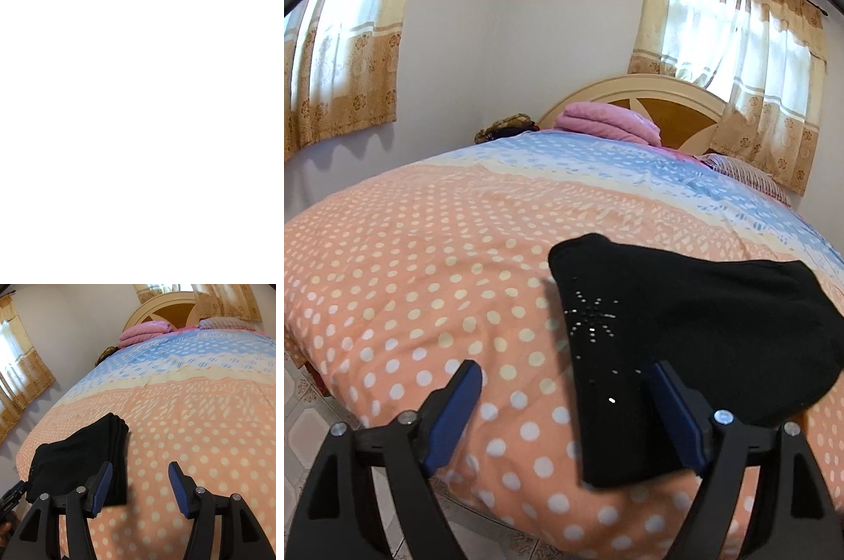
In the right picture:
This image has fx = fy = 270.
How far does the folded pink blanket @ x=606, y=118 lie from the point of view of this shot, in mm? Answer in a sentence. The range from the camera to the folded pink blanket @ x=606, y=118 is 1256 mm.
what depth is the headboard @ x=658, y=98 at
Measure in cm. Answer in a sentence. The range from the camera to the headboard @ x=658, y=98 is 140.8 cm.
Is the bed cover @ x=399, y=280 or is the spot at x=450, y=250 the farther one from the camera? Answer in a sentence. From the camera's viewpoint, the farther of the bed cover @ x=399, y=280 and the spot at x=450, y=250 is the spot at x=450, y=250.
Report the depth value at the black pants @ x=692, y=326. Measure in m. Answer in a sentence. In this image, the depth of the black pants @ x=692, y=326 is roughly 0.148 m.
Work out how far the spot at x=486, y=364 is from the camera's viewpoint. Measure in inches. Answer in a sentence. Measured from the camera, the spot at x=486, y=364 is 5.7 in away.
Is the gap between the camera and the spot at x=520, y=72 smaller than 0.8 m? No.
